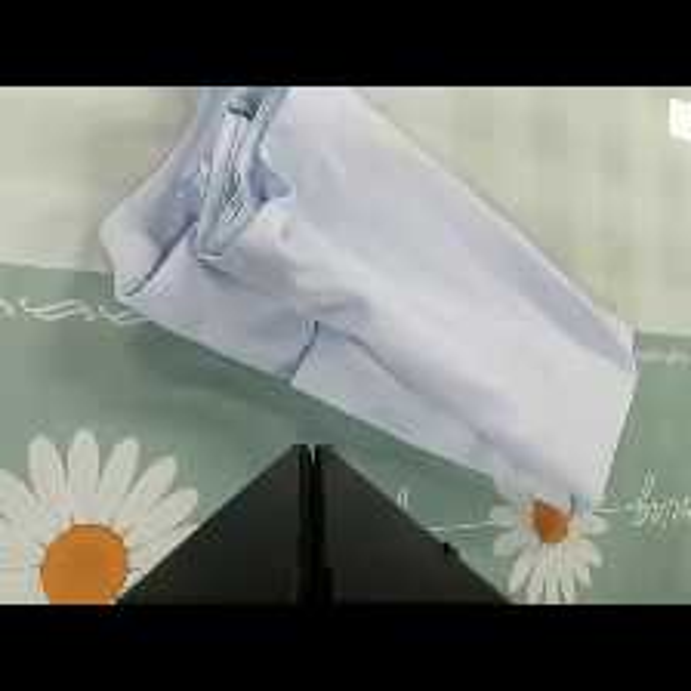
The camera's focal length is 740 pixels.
For this image, determine the depth of point x=396, y=427. Give it in meters.
Answer:
0.384m
How far does point x=356, y=356 sit from point x=208, y=177 (meters)?
Answer:
0.112m
What depth does the camera see point x=649, y=464 at (meters)?
Answer:
0.557m
Depth estimate for point x=128, y=448, please. Give it in meters.
Answer:
0.334m
